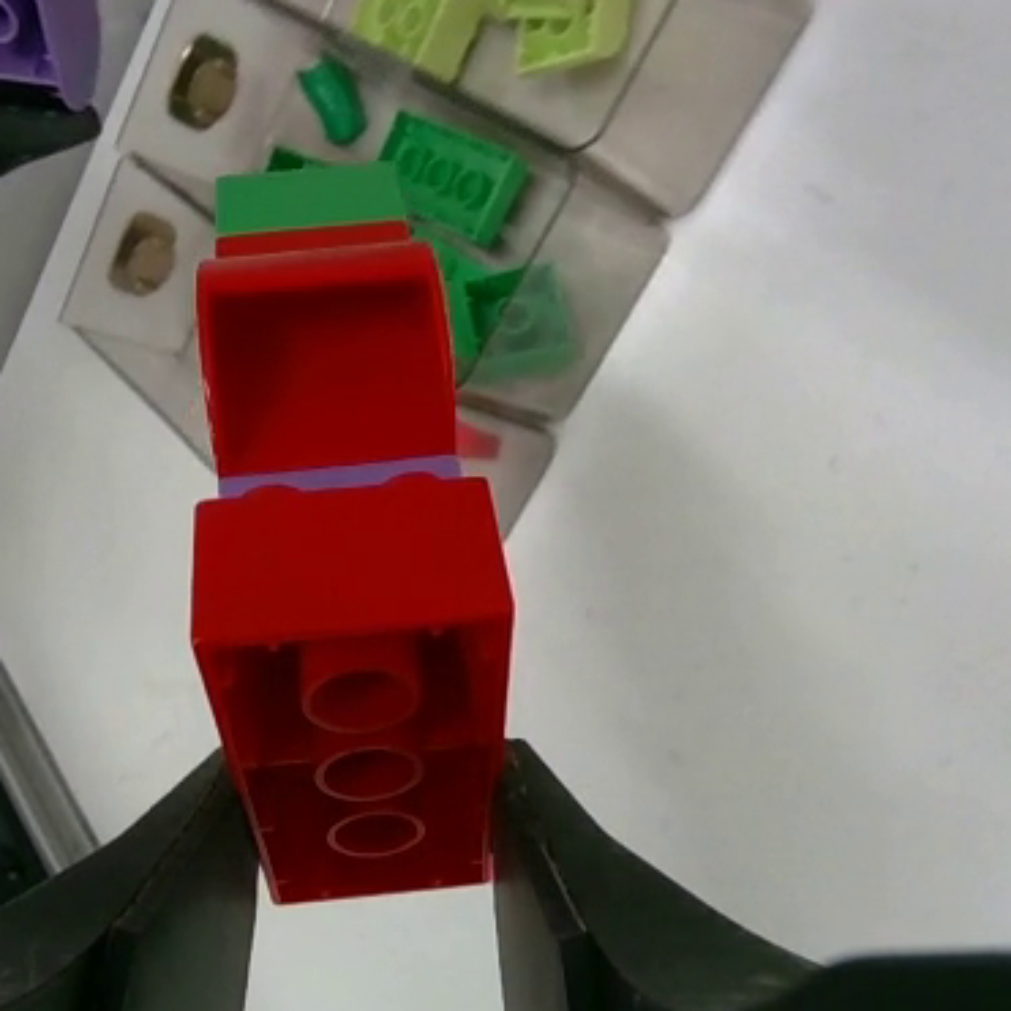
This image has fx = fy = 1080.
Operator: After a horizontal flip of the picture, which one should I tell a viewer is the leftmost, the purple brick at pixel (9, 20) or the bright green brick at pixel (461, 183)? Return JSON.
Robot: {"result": "the bright green brick"}
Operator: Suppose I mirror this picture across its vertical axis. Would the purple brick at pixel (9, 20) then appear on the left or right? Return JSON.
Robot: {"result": "right"}
